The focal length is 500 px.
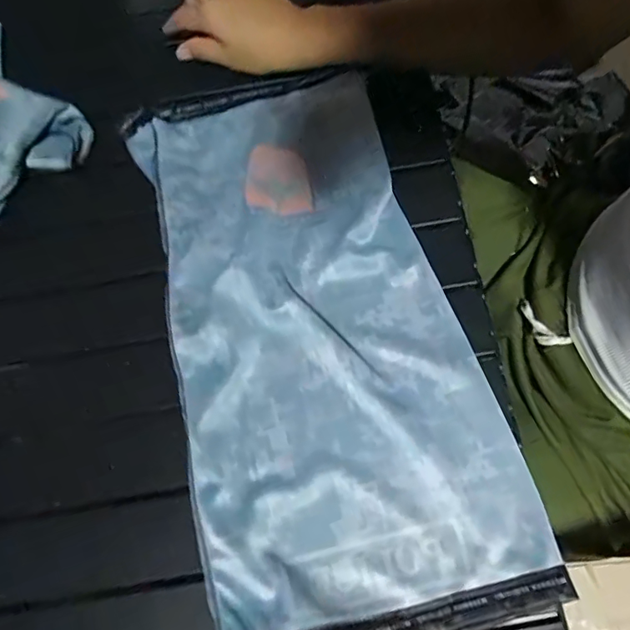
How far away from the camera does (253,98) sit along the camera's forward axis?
1.556 ft

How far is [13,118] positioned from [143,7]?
216 mm

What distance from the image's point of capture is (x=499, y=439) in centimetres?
32.4

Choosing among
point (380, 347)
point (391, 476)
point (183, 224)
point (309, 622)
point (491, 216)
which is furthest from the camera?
point (491, 216)

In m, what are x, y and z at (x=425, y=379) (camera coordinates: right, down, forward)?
(0.081, 0.047, 0.351)

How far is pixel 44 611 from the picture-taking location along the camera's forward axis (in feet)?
1.11

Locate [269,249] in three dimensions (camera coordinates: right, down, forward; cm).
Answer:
(-3.4, -5.1, 41.2)

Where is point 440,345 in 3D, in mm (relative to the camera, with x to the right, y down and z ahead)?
(93, 23, 357)

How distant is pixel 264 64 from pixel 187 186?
0.12m

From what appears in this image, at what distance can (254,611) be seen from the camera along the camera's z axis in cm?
30.5

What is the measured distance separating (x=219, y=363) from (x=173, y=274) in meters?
0.08

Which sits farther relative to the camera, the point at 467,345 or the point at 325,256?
the point at 325,256

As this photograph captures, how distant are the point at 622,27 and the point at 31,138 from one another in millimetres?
482

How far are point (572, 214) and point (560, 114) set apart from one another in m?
0.48

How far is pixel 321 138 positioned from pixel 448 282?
0.17 metres

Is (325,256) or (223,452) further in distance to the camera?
(325,256)

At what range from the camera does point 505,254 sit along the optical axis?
46.8 centimetres

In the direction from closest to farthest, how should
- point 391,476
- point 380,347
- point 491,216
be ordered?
point 391,476 < point 380,347 < point 491,216

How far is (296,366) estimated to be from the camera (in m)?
0.37

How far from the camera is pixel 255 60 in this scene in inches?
17.46

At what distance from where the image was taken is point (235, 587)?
1.035 ft

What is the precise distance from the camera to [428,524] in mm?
315

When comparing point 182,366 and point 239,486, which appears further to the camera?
point 182,366
